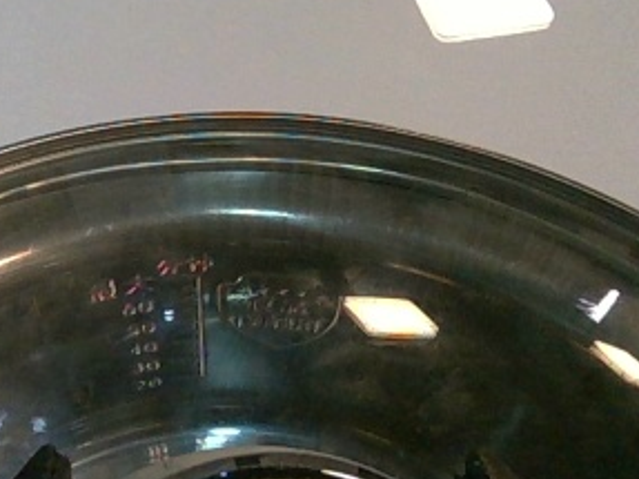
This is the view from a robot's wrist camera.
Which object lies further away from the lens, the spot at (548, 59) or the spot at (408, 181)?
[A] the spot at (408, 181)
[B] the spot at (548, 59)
[B]
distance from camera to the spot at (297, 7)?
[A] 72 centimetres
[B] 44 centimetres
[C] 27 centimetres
[B]
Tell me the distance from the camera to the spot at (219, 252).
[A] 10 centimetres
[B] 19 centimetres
[B]
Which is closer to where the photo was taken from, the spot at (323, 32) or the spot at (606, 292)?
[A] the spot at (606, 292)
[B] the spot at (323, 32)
[A]
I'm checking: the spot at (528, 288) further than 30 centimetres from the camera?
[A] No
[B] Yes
[A]
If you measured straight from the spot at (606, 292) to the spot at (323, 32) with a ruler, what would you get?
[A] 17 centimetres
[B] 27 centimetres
[B]
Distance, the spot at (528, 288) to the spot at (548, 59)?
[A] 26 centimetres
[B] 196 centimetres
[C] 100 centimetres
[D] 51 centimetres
[A]
